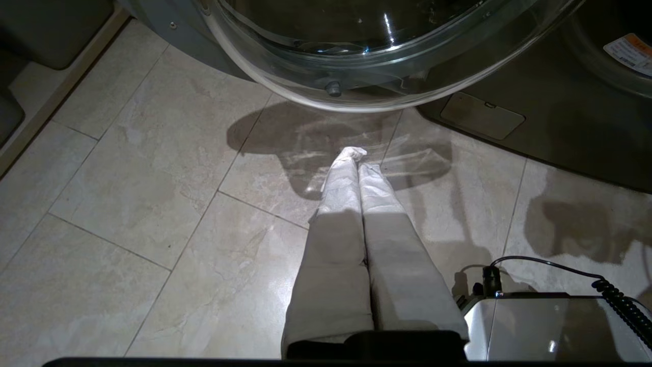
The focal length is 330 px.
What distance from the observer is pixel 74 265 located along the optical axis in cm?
77.3

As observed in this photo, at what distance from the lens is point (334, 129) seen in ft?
2.89

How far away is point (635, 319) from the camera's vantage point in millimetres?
433

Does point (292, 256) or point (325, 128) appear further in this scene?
point (325, 128)

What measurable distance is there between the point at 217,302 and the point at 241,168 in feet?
1.07

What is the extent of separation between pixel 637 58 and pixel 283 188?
2.347ft

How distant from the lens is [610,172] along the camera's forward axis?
0.78m

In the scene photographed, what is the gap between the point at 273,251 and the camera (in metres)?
0.78

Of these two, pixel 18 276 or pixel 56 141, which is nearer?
pixel 18 276

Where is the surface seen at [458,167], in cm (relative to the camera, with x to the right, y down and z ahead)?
(34.4, -5.3, 84.3)

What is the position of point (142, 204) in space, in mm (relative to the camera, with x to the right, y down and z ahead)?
(-450, 41, 818)

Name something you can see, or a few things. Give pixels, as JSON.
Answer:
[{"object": "coiled cable", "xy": [606, 295]}]

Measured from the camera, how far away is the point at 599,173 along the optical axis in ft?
2.62

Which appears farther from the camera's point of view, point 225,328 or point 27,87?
point 27,87

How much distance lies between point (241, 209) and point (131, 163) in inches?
12.56

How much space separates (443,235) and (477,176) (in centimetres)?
18.2

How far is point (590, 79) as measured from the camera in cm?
57.6

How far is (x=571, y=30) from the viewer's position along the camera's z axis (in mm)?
521
